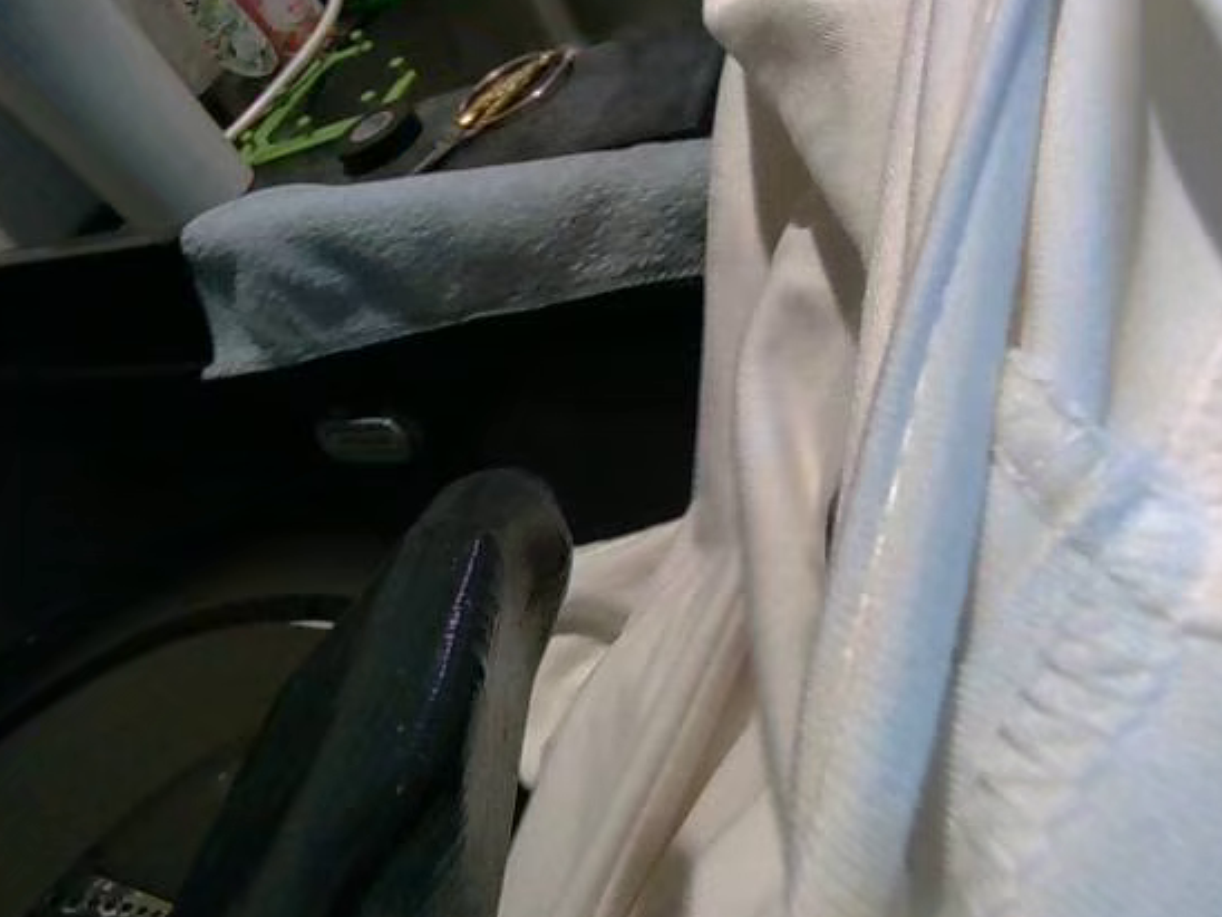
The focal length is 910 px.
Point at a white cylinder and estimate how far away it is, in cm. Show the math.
Location: (34, 25)
Edges: (32, 130), (130, 20)
Size in the image = √((130 - 32)² + (130 - 20)²) = 147 px
Actual size ≈ 10.3 cm
Distance from the camera = focal length × actual size / size in the image = 910 × 10.3 / 147 = 63.8 cm
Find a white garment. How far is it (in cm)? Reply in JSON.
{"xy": [886, 558], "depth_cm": 6.7}
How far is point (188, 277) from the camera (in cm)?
29.7
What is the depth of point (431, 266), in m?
0.256
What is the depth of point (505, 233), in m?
0.243
